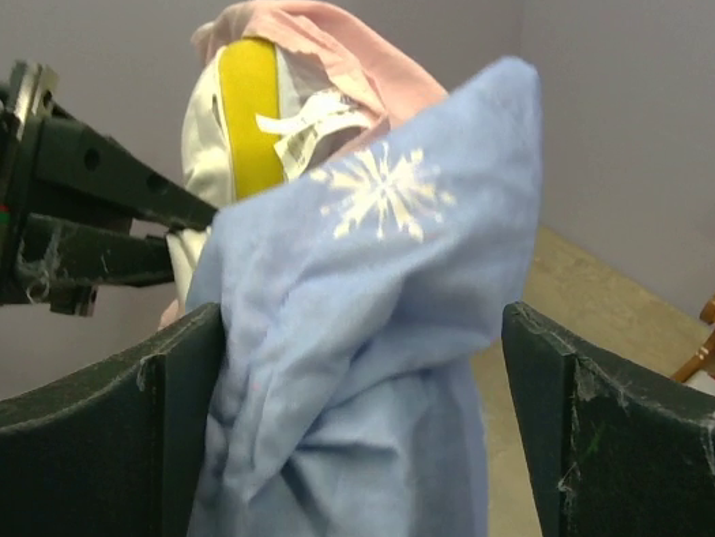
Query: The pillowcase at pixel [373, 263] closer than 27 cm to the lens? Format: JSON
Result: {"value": true}
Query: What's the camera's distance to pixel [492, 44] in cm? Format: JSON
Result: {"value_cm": 75.2}
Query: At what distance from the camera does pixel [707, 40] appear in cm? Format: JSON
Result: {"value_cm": 55.8}
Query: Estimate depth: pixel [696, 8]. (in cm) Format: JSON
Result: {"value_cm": 55.4}
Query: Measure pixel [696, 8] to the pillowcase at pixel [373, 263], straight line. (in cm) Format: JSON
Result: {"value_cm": 62.2}
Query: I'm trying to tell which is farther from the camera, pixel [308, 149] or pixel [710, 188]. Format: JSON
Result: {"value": "pixel [710, 188]"}
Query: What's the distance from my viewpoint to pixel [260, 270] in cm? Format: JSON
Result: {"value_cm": 13.5}
